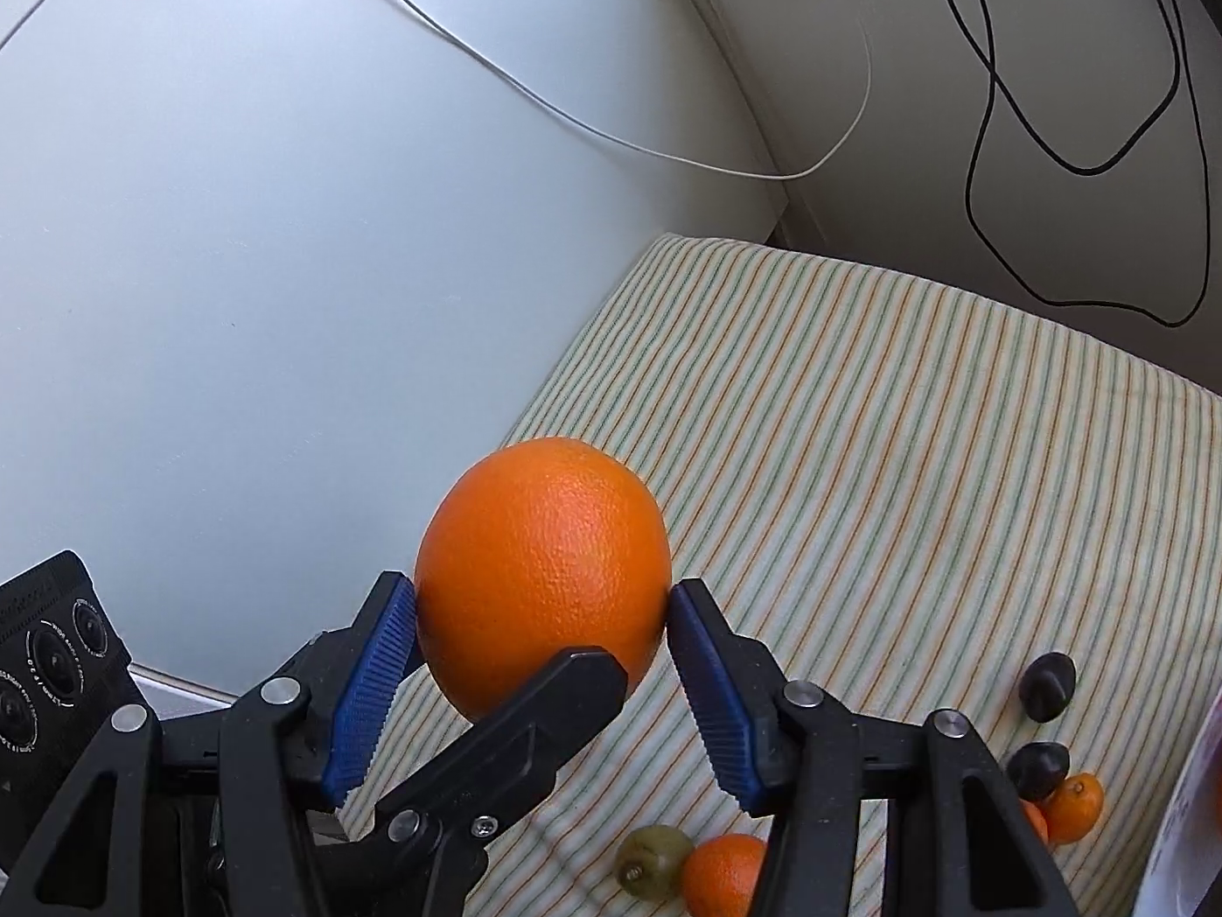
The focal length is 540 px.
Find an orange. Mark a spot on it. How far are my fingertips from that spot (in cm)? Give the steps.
Where the fingertips would meet: pixel (536, 601), depth ≈ 12.9 cm
Orange: pixel (543, 551), depth ≈ 10.5 cm
Forward = object depth − fingertip depth = 10.5 − 12.9 = -2.4 cm
Right of the fingertips ≈ 0.1 cm
Down from the fingertips ≈ -1.7 cm
Straight-line distance = √(forward² + right² + down²) = √((-2.4)² + 0.1² + (-1.7)²) = 2.9 cm
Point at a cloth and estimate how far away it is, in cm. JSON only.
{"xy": [913, 484], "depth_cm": 18.4}
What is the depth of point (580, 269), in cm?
34.3
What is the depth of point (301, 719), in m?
0.072
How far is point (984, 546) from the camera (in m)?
0.153
